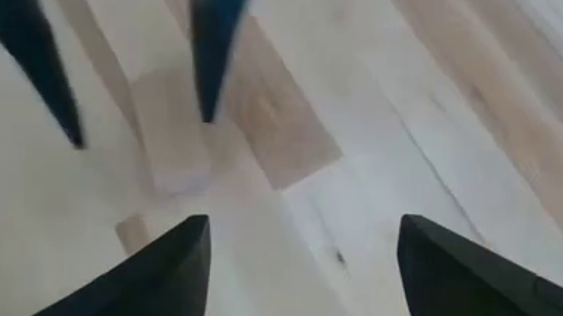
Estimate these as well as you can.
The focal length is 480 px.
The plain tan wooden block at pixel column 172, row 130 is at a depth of 27cm.
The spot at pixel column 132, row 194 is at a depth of 26cm.
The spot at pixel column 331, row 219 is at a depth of 27cm.
